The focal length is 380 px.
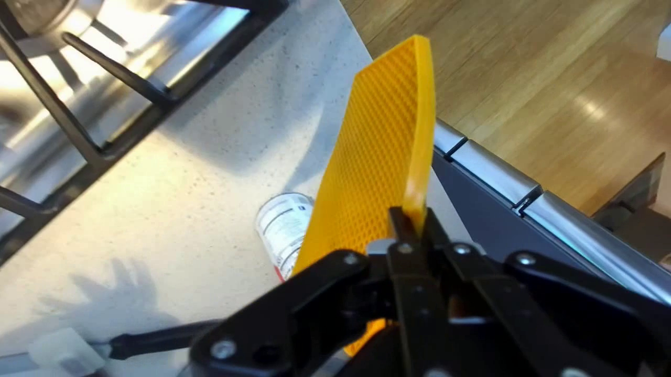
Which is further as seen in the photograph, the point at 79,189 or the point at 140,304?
the point at 140,304

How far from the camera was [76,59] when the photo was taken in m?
0.30

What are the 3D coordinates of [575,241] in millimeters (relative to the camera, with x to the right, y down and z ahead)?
(473, 103, 768)

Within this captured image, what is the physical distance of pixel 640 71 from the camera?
238.7cm

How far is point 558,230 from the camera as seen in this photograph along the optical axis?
790 millimetres

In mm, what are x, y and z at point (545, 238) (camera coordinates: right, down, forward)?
(424, 99, 785)

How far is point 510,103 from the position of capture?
2017 millimetres

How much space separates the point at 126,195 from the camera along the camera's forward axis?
0.37m

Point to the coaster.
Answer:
[372, 146]

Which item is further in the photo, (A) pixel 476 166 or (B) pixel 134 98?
(A) pixel 476 166

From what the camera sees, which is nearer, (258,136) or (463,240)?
(258,136)

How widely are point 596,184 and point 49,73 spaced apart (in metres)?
3.52

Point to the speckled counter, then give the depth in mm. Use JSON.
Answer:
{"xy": [209, 209], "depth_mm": 420}

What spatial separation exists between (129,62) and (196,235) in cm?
19.5

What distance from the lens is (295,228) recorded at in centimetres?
41.1

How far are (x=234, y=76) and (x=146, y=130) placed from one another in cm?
9.2

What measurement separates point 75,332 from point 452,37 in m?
1.62

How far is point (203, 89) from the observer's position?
13.55 inches

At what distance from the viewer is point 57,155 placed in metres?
0.32
